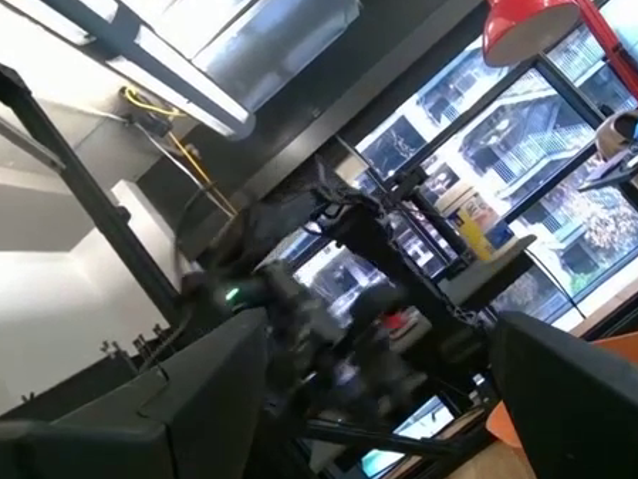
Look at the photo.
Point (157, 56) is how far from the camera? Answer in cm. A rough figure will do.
around 182 cm

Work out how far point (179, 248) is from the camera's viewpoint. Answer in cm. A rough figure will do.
around 370 cm

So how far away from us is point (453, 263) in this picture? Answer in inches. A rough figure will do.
around 53 in

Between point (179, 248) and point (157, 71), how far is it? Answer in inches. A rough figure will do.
around 79 in

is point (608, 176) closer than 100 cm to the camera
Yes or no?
no

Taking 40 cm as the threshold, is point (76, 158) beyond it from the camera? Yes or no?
yes

